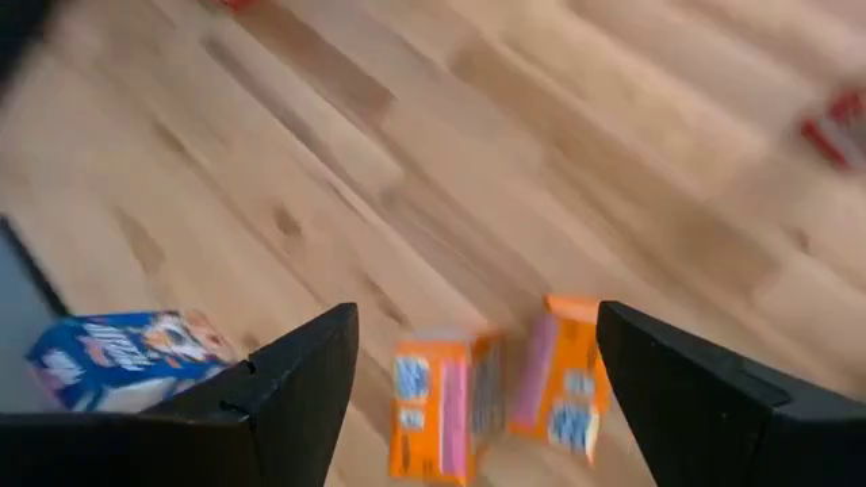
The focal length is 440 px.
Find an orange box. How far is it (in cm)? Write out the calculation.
Position in the image: (563, 394)
Edges: (550, 442), (589, 299)
Apparent size = √((589 − 550)² + (442 − 299)²) = 148 px
Physical size ≈ 7.0 cm
Depth = focal length × physical size ÷ apparent size = 440 × 7.0 ÷ 148 = 20.8 cm
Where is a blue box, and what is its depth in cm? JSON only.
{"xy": [115, 363], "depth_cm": 31.8}
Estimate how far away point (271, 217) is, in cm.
41.5
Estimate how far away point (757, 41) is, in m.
0.303
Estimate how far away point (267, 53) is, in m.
0.435
